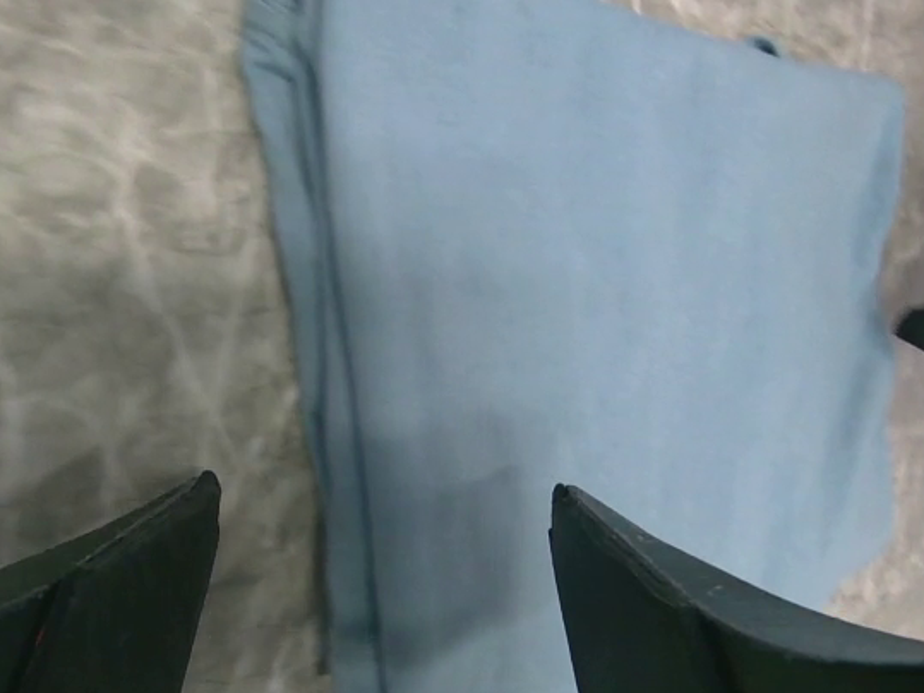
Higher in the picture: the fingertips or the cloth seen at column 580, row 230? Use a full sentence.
In the picture, the cloth seen at column 580, row 230 appears higher than the fingertips.
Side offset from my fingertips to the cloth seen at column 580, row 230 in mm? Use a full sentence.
Measured left/right from the fingertips, the cloth seen at column 580, row 230 sits 55 millimetres right.
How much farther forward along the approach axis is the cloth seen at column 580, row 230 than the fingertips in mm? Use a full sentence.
Along where the gripper points, the separation between its tips and the cloth seen at column 580, row 230 is 86 millimetres.
